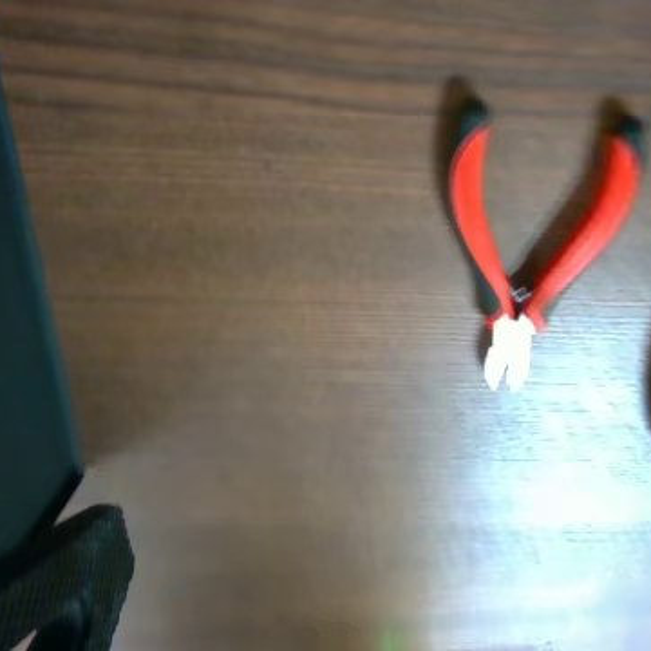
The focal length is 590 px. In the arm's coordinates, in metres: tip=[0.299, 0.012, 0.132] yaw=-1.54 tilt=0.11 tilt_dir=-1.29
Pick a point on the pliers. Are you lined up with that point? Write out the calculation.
Pliers: pixel (516, 310)
Going straight down, the gripper lands at: (374, 272)
Offset right in the image ≈ 0.053 m
Offset up in the image ≈ -0.014 m
Image right, in the arm's axes = (cos(yaw), sin(yaw)) = (cos(-1.54), sin(-1.54)) = (0.031, -1.000)
Image up, in the arm's axes = (-sin(yaw), cos(yaw)) = (1.000, 0.031)
Move = offset right × image right + offset up × image up = 0.053 × (0.031, -1.000) + (-0.014) × (1.000, 0.031) = (-0.012, -0.053) m
Goal = tip + move = (0.299, 0.012) + (-0.012, -0.053) = (0.287, -0.041) m
Distance to move = √((-0.012)² + (-0.053)²) = 0.054 m
Lined up (within 0.02 m)? 0.054 ≥ 0.02, so no
